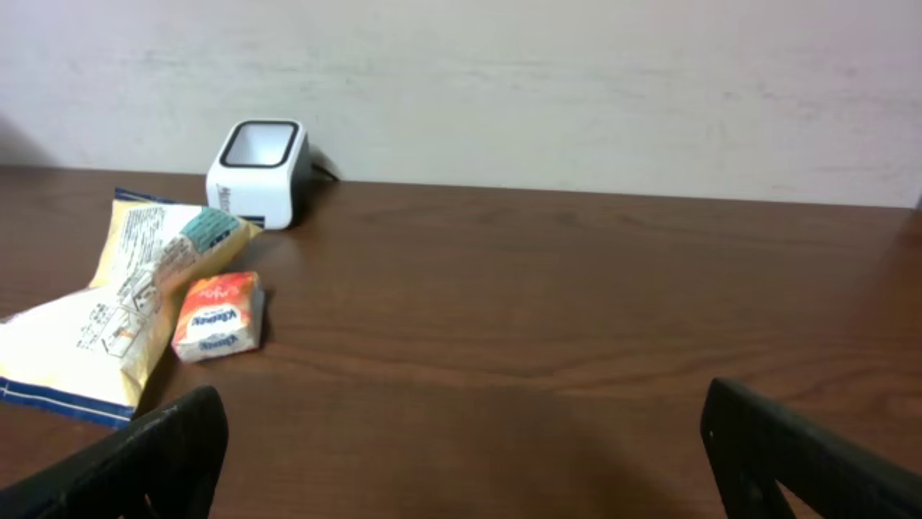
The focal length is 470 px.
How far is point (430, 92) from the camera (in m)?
0.553
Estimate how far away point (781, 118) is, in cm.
53.9
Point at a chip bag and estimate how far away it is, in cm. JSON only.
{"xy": [84, 343], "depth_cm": 28.1}
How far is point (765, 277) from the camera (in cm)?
44.0
